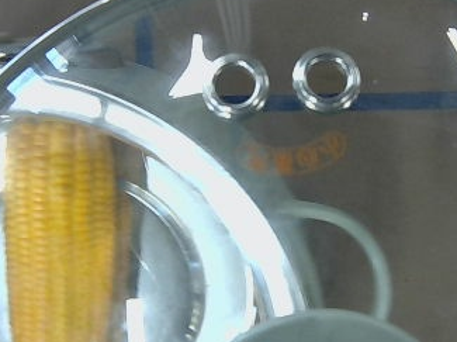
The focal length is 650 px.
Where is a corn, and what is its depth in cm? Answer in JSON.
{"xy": [62, 220], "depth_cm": 22.3}
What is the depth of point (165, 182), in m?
0.23
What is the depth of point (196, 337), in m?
0.26
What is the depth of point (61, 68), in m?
0.19
